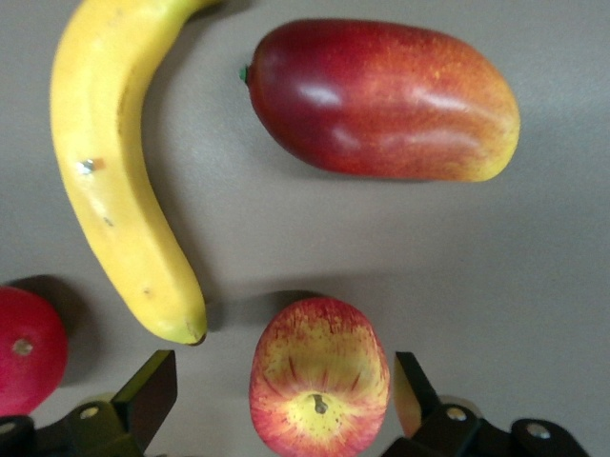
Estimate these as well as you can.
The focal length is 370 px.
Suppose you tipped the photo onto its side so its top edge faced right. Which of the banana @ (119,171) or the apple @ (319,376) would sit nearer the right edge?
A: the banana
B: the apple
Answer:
A
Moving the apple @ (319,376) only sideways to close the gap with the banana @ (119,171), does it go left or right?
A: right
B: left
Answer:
B
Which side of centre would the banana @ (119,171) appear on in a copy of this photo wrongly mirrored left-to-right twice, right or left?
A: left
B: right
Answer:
A
